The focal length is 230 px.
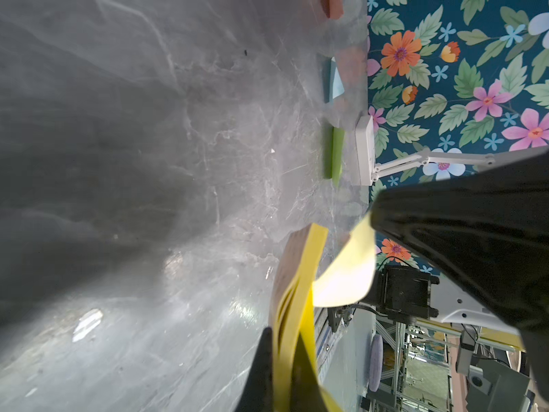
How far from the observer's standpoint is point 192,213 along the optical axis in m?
0.149

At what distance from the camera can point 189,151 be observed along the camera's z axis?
0.145m

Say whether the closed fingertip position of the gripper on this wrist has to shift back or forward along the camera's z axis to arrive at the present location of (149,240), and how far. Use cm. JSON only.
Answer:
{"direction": "forward", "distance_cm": 3.3}

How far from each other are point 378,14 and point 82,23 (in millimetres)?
659

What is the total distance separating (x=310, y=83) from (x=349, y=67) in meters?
0.184

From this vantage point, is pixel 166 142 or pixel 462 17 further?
pixel 462 17

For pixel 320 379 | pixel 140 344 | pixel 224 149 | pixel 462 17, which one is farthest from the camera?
pixel 462 17

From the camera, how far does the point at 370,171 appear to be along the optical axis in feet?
1.691

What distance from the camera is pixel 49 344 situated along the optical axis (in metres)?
0.096

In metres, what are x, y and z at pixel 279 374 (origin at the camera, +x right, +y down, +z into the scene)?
(0.002, 0.044, 0.064)

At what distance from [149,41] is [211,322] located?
16.5 centimetres

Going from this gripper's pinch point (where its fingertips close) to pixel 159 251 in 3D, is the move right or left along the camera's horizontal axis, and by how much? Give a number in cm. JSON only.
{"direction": "left", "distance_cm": 6.9}

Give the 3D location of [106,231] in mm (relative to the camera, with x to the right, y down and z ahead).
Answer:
(-78, 11, 111)

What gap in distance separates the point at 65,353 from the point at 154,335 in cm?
3.9

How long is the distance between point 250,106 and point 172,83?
0.229ft

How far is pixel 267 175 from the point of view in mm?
215

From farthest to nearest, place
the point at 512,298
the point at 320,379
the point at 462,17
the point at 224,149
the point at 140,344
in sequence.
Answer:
the point at 462,17
the point at 320,379
the point at 224,149
the point at 140,344
the point at 512,298

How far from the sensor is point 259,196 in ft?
0.679

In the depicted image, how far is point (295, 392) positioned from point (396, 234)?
7.0 cm

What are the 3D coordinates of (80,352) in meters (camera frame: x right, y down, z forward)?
(-0.085, 0.060, 0.104)

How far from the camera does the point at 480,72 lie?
487mm

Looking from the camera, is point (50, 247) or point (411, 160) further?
point (411, 160)

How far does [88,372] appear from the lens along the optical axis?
10.7cm

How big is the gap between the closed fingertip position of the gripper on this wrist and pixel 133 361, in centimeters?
8.7

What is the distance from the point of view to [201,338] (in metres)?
0.160

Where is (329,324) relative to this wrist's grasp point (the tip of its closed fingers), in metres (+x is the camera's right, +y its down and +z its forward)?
(0.089, 0.138, 0.289)

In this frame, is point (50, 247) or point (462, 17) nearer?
point (50, 247)
